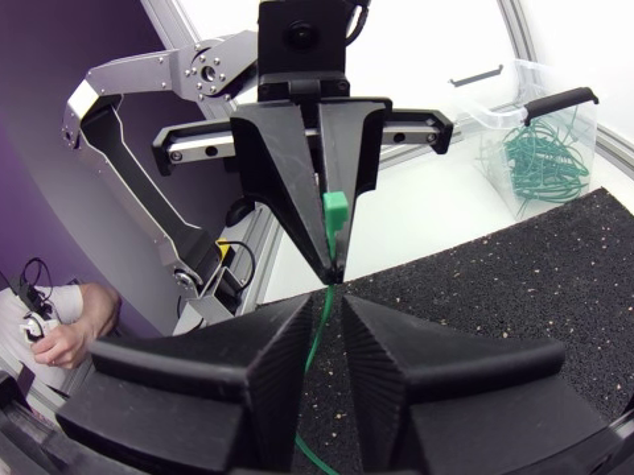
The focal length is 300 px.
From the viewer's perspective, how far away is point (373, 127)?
0.134 metres

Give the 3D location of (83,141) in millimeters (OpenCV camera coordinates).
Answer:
(-331, -128, 313)

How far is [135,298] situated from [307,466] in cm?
134.6

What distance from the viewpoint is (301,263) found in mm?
545

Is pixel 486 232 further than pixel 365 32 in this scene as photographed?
No

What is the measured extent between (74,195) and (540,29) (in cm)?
174.8

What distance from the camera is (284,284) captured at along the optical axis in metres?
0.521

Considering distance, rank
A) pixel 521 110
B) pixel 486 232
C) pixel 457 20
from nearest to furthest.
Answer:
pixel 521 110 → pixel 486 232 → pixel 457 20

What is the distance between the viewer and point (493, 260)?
12.83 inches

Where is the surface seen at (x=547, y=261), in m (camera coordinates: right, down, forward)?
(0.270, 0.033, 0.277)

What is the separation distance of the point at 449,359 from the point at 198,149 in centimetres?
14.4

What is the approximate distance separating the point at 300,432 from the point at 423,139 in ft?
0.995

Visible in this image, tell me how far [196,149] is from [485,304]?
31.3 cm

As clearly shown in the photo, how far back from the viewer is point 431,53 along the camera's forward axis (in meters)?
0.546

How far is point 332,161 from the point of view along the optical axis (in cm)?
10.6

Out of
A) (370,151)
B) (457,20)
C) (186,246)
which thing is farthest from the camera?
(457,20)

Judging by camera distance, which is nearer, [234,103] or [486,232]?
[486,232]

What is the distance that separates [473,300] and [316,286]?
0.247m

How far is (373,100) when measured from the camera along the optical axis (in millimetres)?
137

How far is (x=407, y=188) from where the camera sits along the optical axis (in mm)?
577

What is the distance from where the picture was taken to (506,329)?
0.830ft

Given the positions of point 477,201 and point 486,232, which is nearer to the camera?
point 486,232

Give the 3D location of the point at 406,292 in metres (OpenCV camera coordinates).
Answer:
(0.112, 0.070, 0.364)
